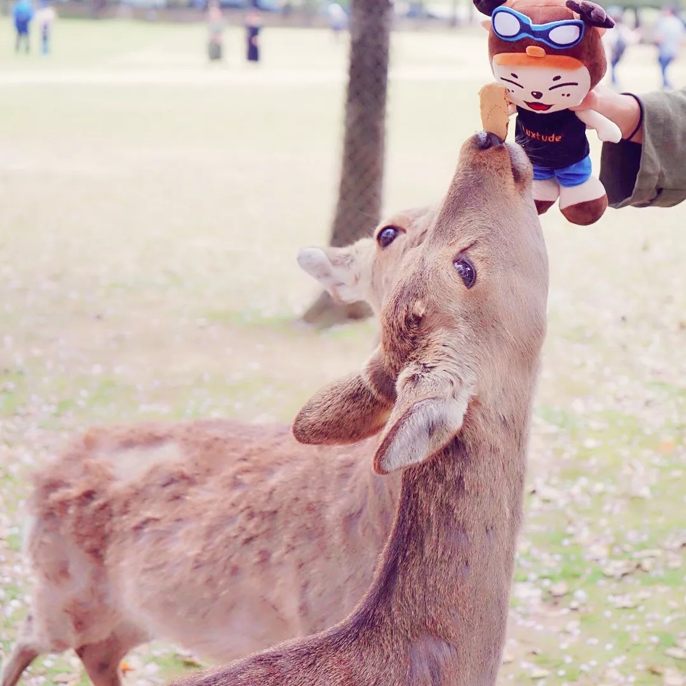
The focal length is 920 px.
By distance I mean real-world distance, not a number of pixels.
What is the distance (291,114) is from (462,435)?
21361 millimetres

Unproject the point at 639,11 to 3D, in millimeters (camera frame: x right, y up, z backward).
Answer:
(12929, 14450, -40156)

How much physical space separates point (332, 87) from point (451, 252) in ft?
84.5

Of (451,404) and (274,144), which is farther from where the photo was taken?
(274,144)

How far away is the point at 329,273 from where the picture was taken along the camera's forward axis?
3756mm

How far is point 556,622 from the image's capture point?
186 inches

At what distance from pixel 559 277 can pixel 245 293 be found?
3.58 meters

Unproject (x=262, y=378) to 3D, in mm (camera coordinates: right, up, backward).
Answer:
(-647, -284, -7426)

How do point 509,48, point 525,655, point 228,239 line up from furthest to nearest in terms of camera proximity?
point 228,239 → point 525,655 → point 509,48

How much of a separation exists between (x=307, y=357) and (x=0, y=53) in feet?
103

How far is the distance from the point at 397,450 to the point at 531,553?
3.84 m

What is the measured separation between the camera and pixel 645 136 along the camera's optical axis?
8.85 ft

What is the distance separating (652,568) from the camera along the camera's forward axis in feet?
16.9

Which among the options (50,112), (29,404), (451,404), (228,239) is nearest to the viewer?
(451,404)

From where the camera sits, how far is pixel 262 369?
7594mm

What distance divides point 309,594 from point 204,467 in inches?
29.1

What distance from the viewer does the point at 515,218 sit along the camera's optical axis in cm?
222

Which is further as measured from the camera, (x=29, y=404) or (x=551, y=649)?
(x=29, y=404)

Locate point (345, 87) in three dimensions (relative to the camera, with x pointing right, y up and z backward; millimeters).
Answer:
(19, 2241, -8086)

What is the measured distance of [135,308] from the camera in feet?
29.7

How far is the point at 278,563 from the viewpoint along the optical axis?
3211 millimetres

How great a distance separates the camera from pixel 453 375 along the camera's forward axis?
1.98m

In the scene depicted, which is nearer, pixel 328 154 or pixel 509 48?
pixel 509 48
